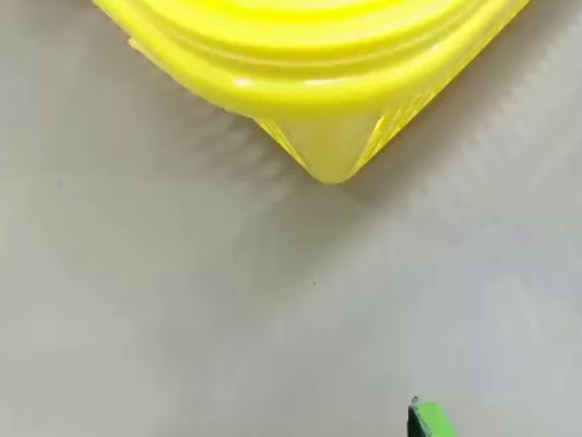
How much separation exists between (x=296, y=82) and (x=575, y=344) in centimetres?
18.7

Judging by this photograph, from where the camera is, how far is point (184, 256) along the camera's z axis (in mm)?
253

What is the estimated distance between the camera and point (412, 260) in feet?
0.802

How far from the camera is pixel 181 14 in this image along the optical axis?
0.135m

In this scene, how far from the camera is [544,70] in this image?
0.851 feet

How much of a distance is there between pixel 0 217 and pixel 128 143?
3.31 inches

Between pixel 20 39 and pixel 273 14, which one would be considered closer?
pixel 273 14

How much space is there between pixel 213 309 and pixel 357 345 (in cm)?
6.9

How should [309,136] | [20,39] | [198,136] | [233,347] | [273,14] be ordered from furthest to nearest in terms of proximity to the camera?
[20,39] → [198,136] → [233,347] → [309,136] → [273,14]

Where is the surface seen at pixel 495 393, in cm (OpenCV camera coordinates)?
(9.6, 7.8, 22.9)

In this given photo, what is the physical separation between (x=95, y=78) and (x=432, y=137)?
0.182 meters

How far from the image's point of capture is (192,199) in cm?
25.8

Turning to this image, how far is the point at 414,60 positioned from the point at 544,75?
15.4 centimetres

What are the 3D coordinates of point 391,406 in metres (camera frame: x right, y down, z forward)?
(0.047, 0.084, 0.231)

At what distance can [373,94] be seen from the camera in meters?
0.145

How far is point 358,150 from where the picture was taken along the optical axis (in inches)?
8.31

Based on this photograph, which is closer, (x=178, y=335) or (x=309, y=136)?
(x=309, y=136)

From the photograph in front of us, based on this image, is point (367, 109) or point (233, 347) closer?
point (367, 109)

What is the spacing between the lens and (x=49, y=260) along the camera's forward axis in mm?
258

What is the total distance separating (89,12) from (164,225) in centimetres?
14.1

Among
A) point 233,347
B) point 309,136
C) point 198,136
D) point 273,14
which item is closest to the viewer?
point 273,14

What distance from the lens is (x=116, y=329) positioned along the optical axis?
24.8cm

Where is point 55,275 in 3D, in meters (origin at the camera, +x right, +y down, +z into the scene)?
(-0.120, 0.029, 0.256)
